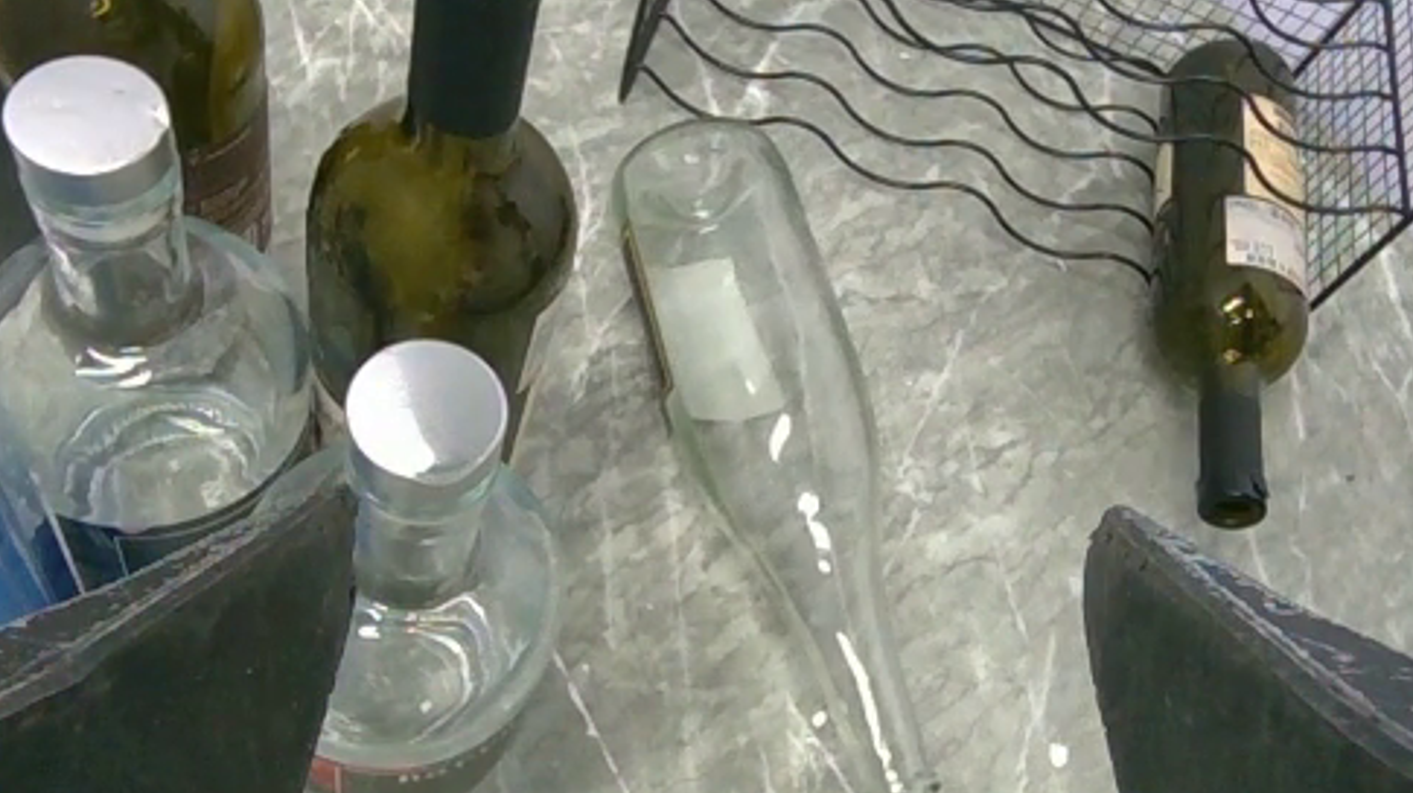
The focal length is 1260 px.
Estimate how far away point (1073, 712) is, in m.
0.545
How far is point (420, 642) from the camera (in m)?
0.324
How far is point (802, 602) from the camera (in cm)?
53.1
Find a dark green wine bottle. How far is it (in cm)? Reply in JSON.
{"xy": [1230, 293], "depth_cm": 59.5}
